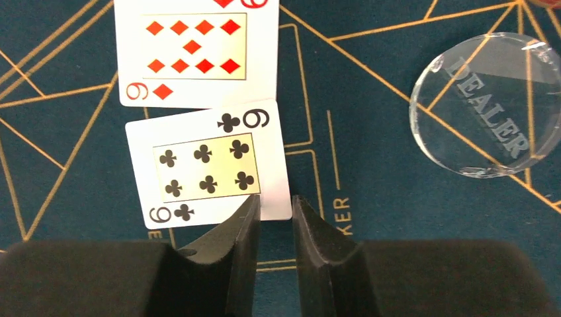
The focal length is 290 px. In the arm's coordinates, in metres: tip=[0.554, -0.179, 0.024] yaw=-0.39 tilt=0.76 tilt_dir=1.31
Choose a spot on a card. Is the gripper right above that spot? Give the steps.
Card: at (197, 46)
Spot straight below the gripper: (278, 196)
Offset right in the picture: about -0.042 m
Offset up in the picture: about 0.078 m
Picture right, in the arm's axes = (cos(yaw), sin(yaw)) = (cos(-0.39), sin(-0.39)) = (0.925, -0.380)
Picture up, in the arm's axes = (-sin(yaw), cos(yaw)) = (0.380, 0.925)
Move = offset right * picture right + offset up * picture up = -0.042 * (0.925, -0.380) + 0.078 * (0.380, 0.925) = (-0.009, 0.088) m
Goal = tip + move = (0.554, -0.179) + (-0.009, 0.088) = (0.545, -0.091) m
Length of the move = sqrt((-0.009)^2 + 0.088^2) = 0.088 m
Lined up (within 0.02 m)? 0.088 >= 0.02, so no
